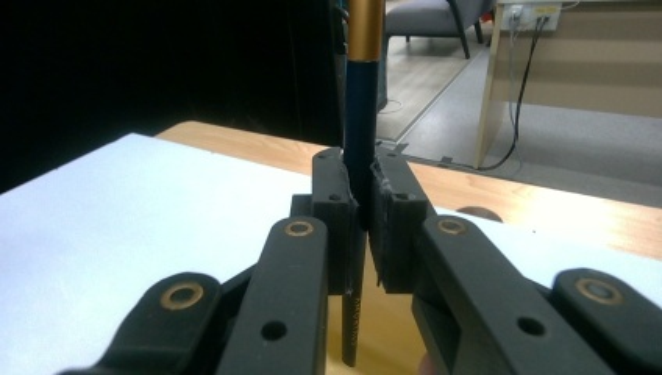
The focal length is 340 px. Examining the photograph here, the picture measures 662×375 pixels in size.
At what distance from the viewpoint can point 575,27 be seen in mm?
1122

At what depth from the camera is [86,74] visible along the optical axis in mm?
944

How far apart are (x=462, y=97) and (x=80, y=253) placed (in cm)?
239.0

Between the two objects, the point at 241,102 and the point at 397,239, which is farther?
the point at 241,102

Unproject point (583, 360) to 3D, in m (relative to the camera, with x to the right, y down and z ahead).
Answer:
(0.033, 0.022, 0.044)

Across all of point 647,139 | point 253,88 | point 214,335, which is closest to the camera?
point 214,335

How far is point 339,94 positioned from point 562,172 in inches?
42.04

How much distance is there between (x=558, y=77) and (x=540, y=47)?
127 mm

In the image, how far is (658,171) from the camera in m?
1.440

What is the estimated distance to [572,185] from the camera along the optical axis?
1436 millimetres

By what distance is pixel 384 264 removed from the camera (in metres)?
0.086

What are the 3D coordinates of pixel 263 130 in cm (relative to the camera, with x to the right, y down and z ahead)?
(-31.8, -26.8, 160.4)

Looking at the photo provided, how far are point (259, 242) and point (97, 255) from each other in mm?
162

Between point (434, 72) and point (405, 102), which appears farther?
point (434, 72)

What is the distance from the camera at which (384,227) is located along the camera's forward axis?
0.275ft

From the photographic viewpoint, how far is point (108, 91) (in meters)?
0.999

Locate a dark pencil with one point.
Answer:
[359, 141]

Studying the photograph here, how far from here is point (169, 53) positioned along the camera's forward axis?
1.191m
